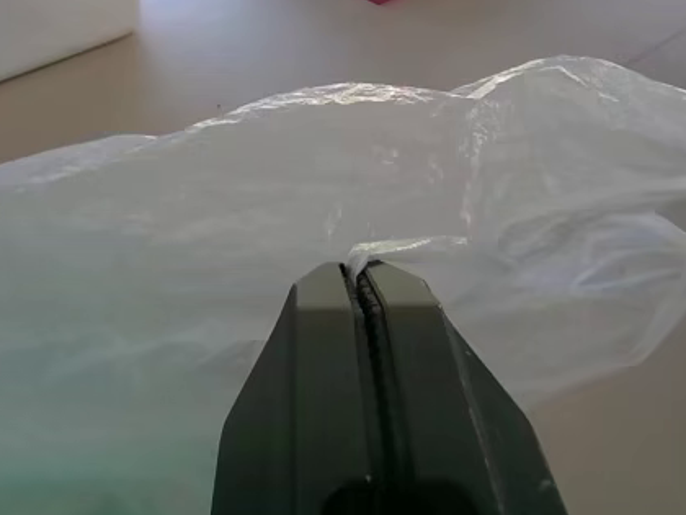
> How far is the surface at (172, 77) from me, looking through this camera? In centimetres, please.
39.3 centimetres
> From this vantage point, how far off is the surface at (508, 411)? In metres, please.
0.067 metres
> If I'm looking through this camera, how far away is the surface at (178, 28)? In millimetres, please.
432 millimetres
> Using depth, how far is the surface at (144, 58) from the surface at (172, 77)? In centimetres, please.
3.2 centimetres
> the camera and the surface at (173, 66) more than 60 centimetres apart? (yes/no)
No
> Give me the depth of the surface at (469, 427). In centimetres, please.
6.2 centimetres
